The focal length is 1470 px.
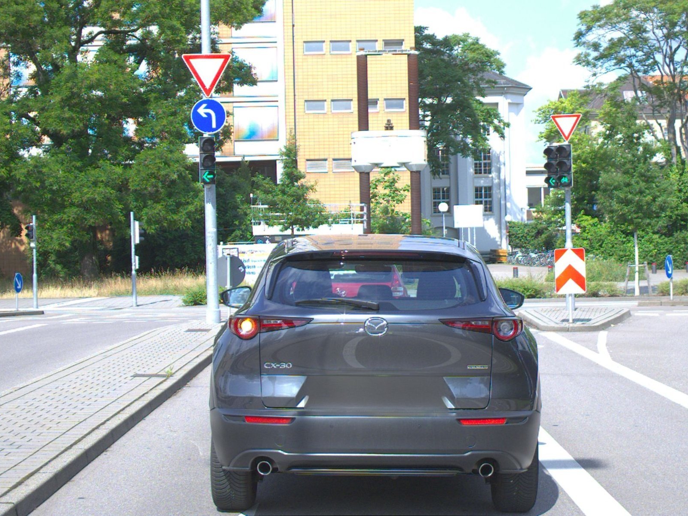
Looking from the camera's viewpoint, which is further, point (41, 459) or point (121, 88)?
point (121, 88)

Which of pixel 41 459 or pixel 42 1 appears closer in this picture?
pixel 41 459

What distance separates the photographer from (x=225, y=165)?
73.1 metres

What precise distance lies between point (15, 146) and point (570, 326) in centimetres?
4090

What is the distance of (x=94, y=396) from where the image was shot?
42.8 feet

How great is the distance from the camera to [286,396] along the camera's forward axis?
738 cm

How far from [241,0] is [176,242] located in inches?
487

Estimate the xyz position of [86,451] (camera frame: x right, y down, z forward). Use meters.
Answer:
(-1.70, 1.27, 9.72)

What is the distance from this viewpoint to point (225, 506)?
7656mm

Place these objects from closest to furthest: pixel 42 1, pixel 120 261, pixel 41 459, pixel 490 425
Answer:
pixel 490 425 < pixel 41 459 < pixel 42 1 < pixel 120 261

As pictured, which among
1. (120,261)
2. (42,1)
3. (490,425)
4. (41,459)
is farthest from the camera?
(120,261)

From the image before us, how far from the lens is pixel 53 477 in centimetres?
865

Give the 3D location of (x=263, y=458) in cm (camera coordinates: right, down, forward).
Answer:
(-40, 98, 728)

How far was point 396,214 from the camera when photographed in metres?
75.0

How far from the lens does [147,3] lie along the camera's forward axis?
6309cm

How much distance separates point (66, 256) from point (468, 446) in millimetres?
69089

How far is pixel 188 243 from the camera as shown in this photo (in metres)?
70.5

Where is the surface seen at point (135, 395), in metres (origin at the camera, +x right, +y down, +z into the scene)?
(-1.85, 1.21, 13.11)

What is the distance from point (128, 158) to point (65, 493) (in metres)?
56.3

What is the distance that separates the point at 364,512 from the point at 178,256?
63283 mm

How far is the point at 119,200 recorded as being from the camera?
206 feet

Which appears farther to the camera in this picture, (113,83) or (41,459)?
(113,83)

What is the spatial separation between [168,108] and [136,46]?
356 inches
